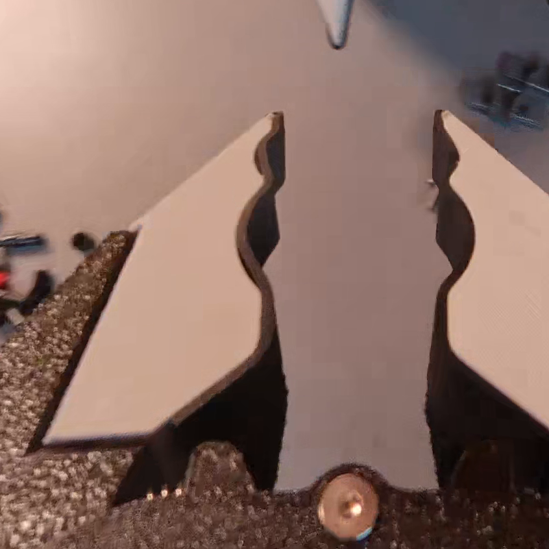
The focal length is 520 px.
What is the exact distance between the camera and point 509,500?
0.181ft

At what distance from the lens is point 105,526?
6.0cm

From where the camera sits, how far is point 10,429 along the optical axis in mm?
74

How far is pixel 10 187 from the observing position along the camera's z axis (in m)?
0.227

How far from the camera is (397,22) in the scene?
220 mm

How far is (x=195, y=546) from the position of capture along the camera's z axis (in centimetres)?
5.7

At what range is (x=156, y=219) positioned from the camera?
101mm

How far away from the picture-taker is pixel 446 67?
21.5 cm
